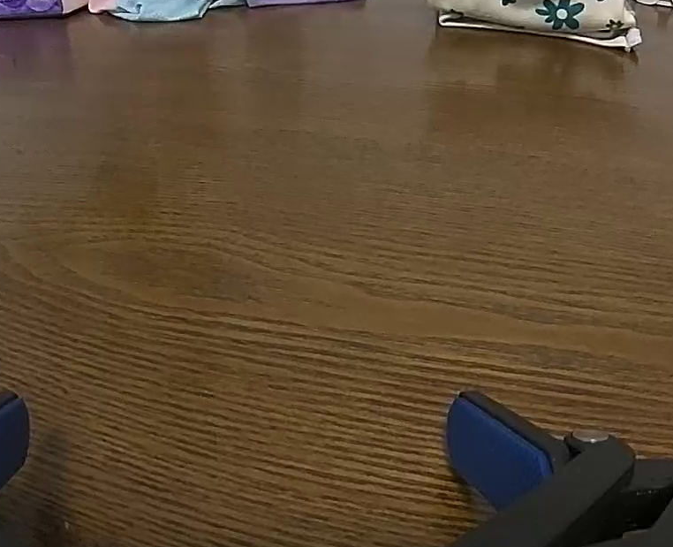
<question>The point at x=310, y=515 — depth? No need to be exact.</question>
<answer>The camera sees the point at x=310, y=515 at a depth of 15cm.</answer>
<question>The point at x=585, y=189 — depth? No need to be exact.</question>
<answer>The camera sees the point at x=585, y=189 at a depth of 28cm.</answer>
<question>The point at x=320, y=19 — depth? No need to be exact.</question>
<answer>The camera sees the point at x=320, y=19 at a depth of 51cm.</answer>
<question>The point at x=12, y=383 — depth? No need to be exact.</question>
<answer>The camera sees the point at x=12, y=383 at a depth of 18cm.</answer>
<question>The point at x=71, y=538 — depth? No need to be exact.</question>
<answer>The camera sees the point at x=71, y=538 at a depth of 14cm.</answer>
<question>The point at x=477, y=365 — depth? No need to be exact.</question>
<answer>The camera sees the point at x=477, y=365 at a depth of 19cm.</answer>
